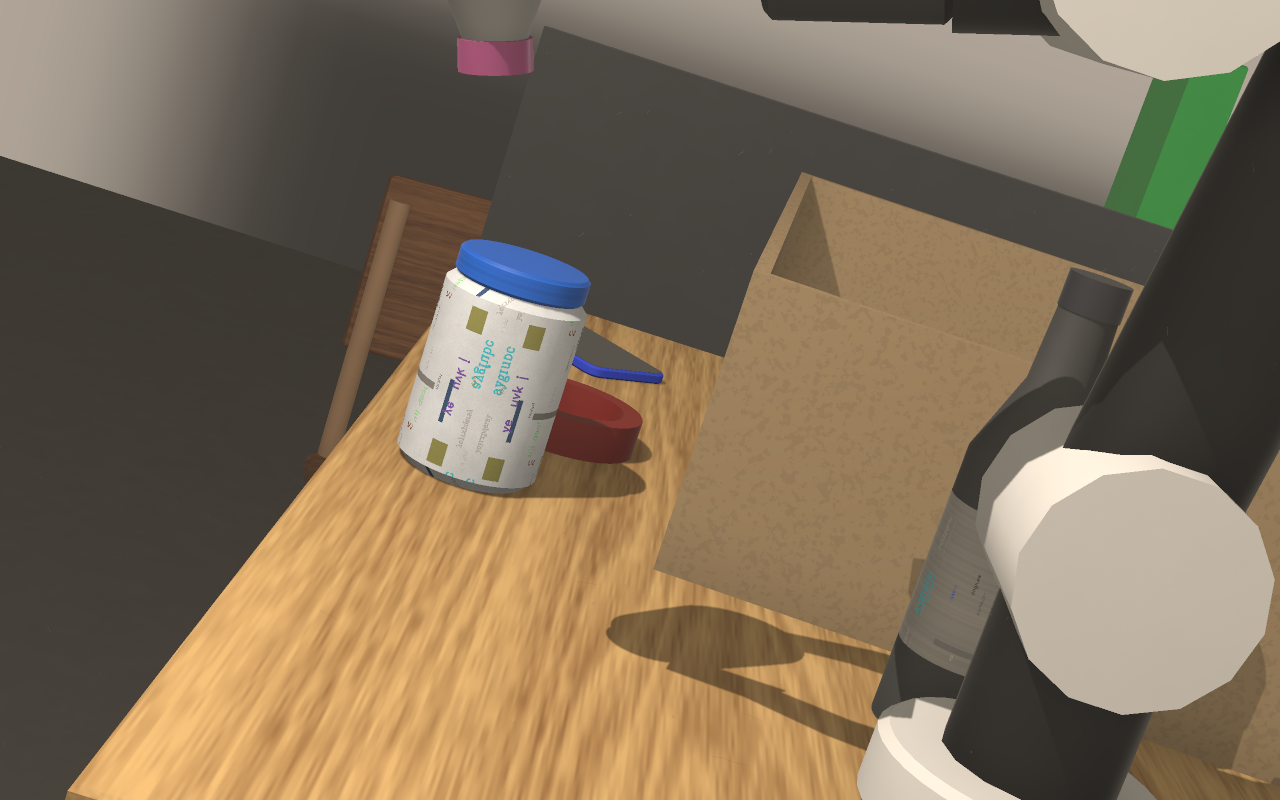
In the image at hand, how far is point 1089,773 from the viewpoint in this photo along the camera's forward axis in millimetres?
756

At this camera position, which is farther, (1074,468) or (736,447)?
(736,447)

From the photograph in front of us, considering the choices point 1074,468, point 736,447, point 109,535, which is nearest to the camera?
point 1074,468

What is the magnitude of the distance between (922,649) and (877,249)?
0.712 m

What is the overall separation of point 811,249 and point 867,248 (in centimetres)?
4.6

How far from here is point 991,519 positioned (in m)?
0.786

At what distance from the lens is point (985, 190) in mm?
1695

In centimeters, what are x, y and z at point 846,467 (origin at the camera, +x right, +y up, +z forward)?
(10.8, -3.5, 97.6)

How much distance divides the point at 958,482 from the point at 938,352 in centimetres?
10.7

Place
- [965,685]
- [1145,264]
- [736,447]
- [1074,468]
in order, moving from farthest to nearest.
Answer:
1. [1145,264]
2. [736,447]
3. [965,685]
4. [1074,468]

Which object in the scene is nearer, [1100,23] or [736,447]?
[1100,23]

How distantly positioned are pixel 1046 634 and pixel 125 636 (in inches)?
92.80

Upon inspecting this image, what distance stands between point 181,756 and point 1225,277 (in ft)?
1.389

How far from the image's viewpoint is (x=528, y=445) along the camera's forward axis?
103.4cm

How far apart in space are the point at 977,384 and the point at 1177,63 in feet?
1.103

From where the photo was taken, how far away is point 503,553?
95.1 centimetres

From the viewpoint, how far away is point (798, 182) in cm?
145.4

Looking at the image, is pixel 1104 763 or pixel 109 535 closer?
pixel 1104 763

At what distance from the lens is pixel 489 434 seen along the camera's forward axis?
1.019 meters

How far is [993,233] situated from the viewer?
170.4 cm

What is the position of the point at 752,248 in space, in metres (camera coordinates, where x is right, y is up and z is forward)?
(0.103, 0.139, 1.716)

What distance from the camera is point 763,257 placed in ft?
3.333

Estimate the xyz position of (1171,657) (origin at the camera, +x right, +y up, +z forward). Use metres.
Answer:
(0.206, -0.100, 0.723)
